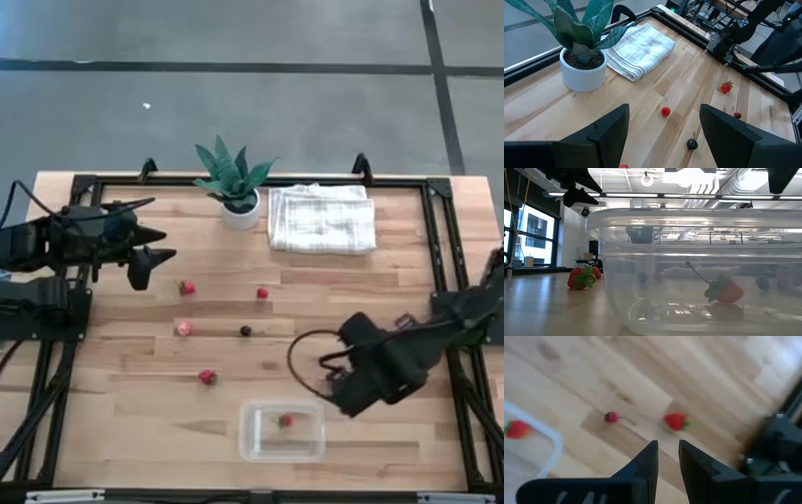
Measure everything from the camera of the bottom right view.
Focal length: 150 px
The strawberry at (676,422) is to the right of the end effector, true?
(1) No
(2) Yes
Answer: (2)
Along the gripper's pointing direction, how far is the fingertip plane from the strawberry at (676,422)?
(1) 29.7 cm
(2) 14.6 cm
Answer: (2)
